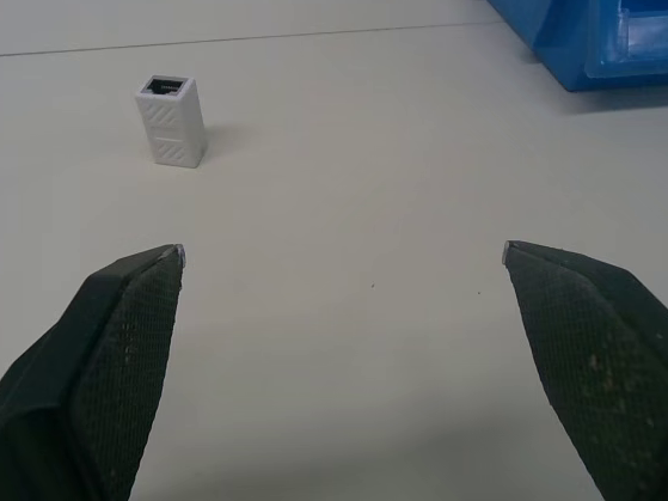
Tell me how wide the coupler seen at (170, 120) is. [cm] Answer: 2.7
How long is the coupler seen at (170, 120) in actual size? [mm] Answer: 43
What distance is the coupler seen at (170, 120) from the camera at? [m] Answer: 0.210
